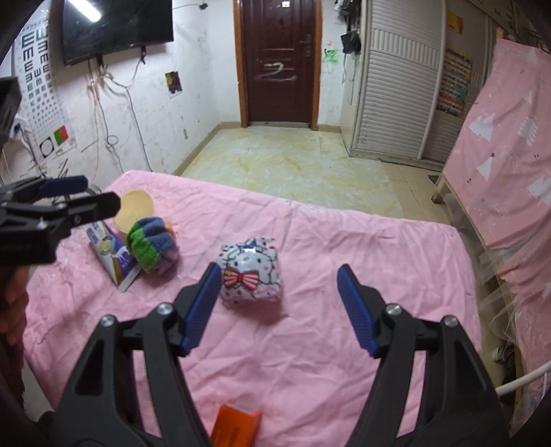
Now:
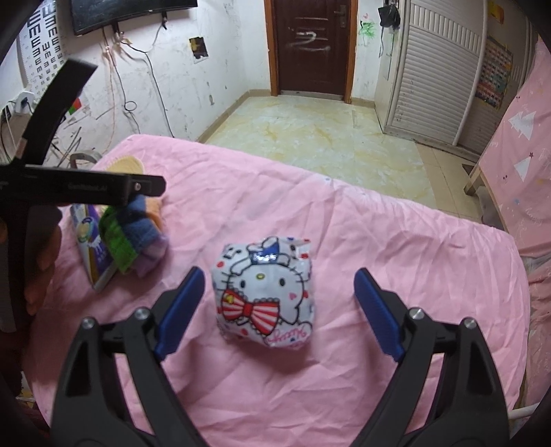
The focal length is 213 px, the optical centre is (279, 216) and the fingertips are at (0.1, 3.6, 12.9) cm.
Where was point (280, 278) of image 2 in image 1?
[257, 258]
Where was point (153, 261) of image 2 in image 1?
[170, 262]
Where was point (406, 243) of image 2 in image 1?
[344, 238]
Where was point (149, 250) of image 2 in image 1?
[168, 253]
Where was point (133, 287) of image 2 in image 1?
[153, 283]
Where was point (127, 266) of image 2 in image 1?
[151, 266]
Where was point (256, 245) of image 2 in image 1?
[242, 243]
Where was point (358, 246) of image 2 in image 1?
[309, 243]
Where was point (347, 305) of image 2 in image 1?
[303, 279]
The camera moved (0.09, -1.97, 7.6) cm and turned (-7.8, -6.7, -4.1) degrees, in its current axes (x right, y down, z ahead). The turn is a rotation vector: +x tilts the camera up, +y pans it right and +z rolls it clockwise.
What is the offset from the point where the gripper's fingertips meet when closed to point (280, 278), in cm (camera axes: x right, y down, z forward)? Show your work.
In image 1: (257, 258)
Lens distortion: small
With the camera's turn undone = (257, 258) rotated by (7.8, 6.7, 4.1) degrees = (280, 228)
Shift in y = 228 - 278 = -50 px
Pixels from centre = 228 - 216 = 12 px
Depth = (focal length · move down - pixels from centre · move ahead) / shift = (213 · (-1.97) - 12 · 7.6) / (-50) = (-419.61 - 91.2) / (-50) = -510.81 / (-50) = 10.2 cm
Right of the camera = (x - centre x) · depth / focal length = (280 - 279) · 10.2 / 213 = 0.0 cm
Down from the camera = (y - centre y) · depth / focal length = (278 - 216) · 10.2 / 213 = 3.0 cm
From the fingertips = (right, down, depth) - fingertips = (0.0, 3.0, 10.2) - (0.1, 3.6, 12.9) = (-0.1, -0.6, -2.7) cm
Is that point where the fingertips would close? maybe
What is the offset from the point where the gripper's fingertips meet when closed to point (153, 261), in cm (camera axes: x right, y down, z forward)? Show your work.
In image 1: (170, 262)
Lens distortion: noticeable, but triangulation still works here
With the camera's turn undone = (170, 262) rotated by (7.8, 6.7, 4.1) degrees = (200, 224)
Shift in x = 200 - 153 = 47 px
Pixels from centre = 200 - 279 = -79 px
Depth = (focal length · move right - pixels from centre · move ahead) / shift = (213 · 0.09 - (-79) · 7.6) / 47 = (19.17 - (-600.4)) / 47 = 619.57 / 47 = 13.2 cm
Right of the camera ≈ -9.1 cm
Down from the camera ≈ 3.3 cm
From the fingertips = (right, down, depth) - fingertips = (-9.1, 3.3, 13.2) - (0.1, 3.6, 12.9) = (-9.2, -0.3, 0.3) cm
Is that point where the fingertips would close? no
